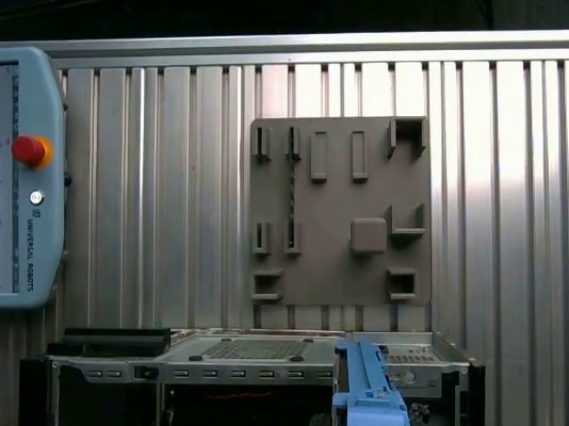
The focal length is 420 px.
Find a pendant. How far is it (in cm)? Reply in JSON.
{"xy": [27, 177], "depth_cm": 46.1}
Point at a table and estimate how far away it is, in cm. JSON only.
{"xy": [554, 209], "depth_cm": 48.2}
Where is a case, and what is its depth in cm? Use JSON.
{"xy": [257, 353], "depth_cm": 35.9}
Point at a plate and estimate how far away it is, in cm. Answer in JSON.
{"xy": [341, 209], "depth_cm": 48.2}
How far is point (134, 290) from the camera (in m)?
0.49
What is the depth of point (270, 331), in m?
0.47
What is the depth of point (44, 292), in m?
0.46
